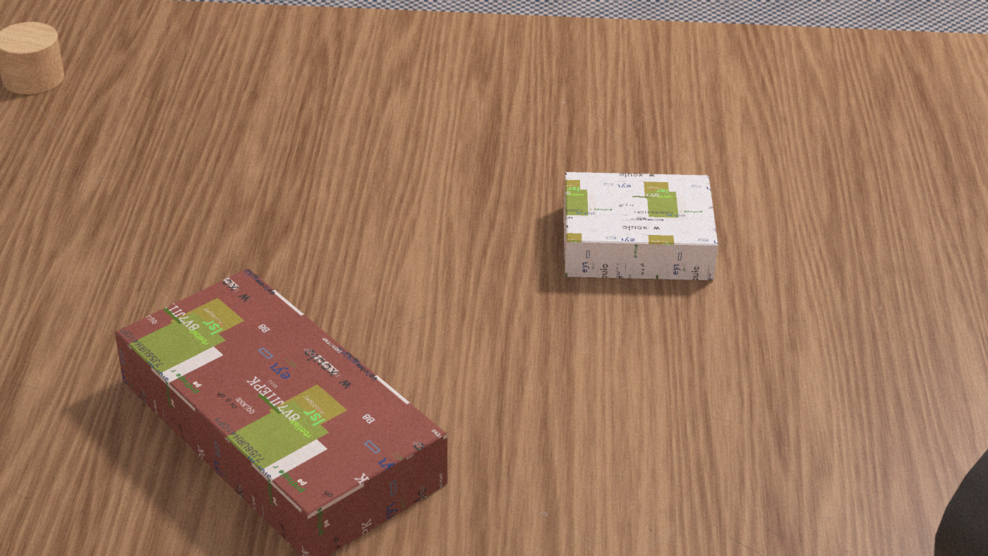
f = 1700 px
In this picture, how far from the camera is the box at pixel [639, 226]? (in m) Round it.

1.01 m.

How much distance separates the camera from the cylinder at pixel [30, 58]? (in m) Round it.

1.15 m from the camera.

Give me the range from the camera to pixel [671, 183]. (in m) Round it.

Its depth is about 1.05 m.

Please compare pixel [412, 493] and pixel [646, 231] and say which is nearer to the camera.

Pixel [412, 493], I think.

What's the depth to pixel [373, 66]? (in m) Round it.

The camera is 1.20 m from pixel [373, 66].

